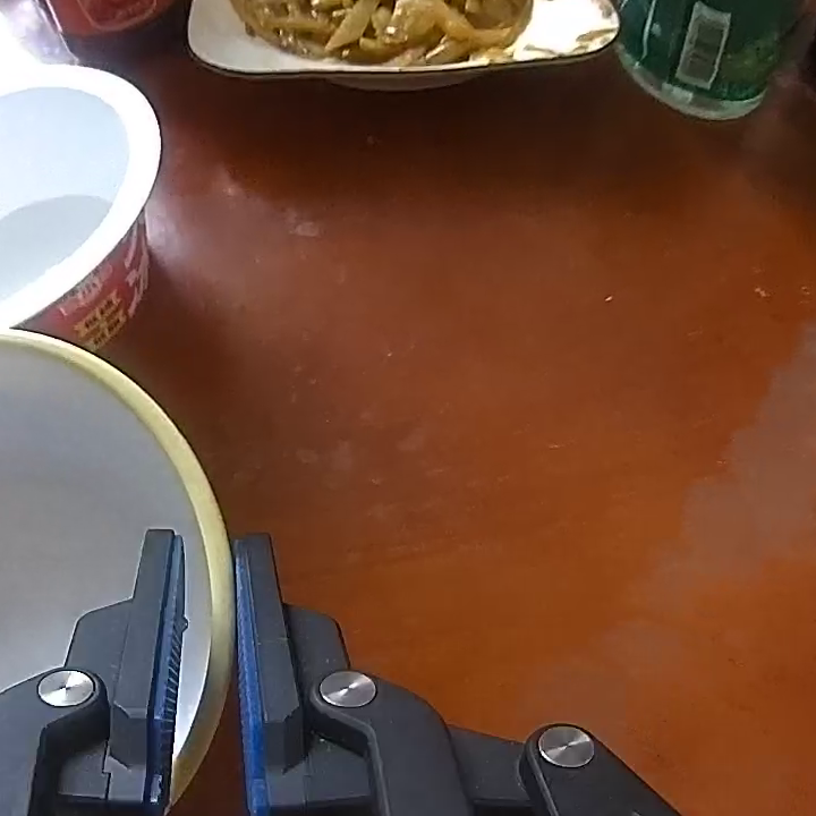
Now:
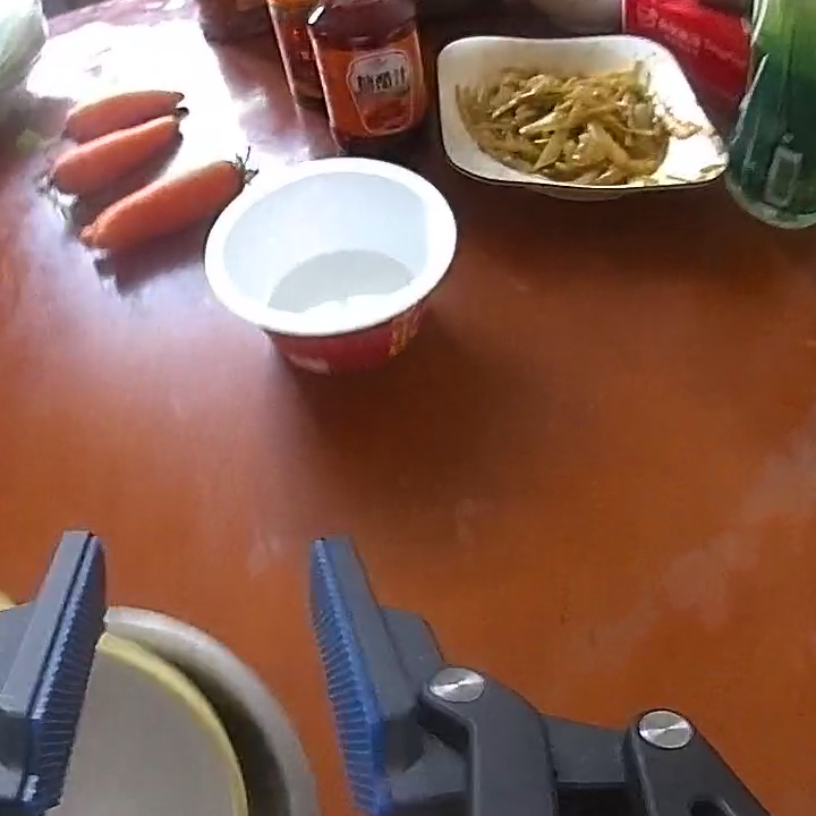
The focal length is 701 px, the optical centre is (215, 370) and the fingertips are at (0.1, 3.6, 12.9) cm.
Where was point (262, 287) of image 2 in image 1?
out of view
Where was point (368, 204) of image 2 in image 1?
[59, 128]
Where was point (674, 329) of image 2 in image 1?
[552, 268]
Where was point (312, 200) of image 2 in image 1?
out of view
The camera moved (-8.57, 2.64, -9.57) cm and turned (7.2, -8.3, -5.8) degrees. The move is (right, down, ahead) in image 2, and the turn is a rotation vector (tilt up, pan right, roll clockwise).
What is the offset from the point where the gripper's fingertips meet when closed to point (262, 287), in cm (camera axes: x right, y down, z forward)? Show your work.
In image 1: out of view, so can't triangulate
Depth by eye ≈ 34.1 cm
Right of the camera = (x - centre x) * depth / focal length = (262 - 215) * 34.1 / 701 = 2.3 cm
Down from the camera = (y - centre y) * depth / focal length = (287 - 370) * 34.1 / 701 = -4.0 cm
From the fingertips = (right, down, depth) - fingertips = (2.3, -4.0, 34.1) - (0.1, 3.6, 12.9) = (2.2, -7.6, 21.2) cm
Between the fingers? no
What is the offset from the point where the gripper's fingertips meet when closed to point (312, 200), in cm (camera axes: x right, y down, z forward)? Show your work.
In image 1: out of view, so can't triangulate
Depth by eye ≈ 33.8 cm
Right of the camera ≈ 4.8 cm
Down from the camera ≈ -8.4 cm
From the fingertips = (right, down, depth) - fingertips = (4.8, -8.4, 33.8) - (0.1, 3.6, 12.9) = (4.7, -12.0, 20.9) cm
Between the fingers? no
